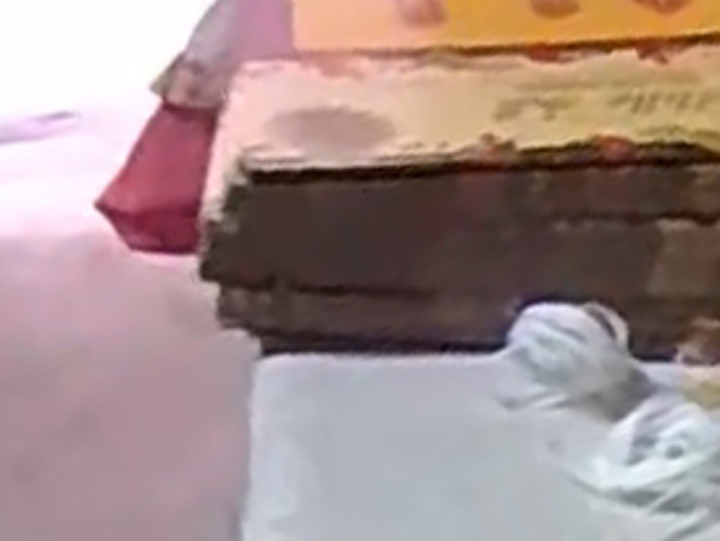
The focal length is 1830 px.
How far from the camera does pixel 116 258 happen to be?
1758mm

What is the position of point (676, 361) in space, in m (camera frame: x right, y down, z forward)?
(0.084, 0.024, 0.482)

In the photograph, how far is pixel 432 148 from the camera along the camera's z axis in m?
0.47

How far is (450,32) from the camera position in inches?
20.09

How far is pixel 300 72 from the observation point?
1.613 feet

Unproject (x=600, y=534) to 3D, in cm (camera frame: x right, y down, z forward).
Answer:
(5.8, 6.3, 44.0)

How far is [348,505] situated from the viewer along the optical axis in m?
0.46

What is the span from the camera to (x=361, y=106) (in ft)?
1.57

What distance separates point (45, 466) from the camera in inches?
63.06

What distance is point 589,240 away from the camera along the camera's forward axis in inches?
18.48

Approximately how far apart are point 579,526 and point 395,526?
0.04 metres

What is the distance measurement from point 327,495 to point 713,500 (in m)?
0.10

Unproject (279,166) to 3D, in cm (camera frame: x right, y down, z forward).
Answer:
(-2.0, -2.6, 46.3)

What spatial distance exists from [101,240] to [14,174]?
0.34m

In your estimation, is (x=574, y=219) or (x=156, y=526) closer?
(x=574, y=219)

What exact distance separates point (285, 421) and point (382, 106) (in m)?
0.09

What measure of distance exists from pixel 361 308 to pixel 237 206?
0.05 metres

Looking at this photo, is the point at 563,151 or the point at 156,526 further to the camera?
the point at 156,526

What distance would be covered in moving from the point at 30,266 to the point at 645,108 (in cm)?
145.2

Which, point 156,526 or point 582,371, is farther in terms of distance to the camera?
point 156,526

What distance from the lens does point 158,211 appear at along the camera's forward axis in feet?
2.71
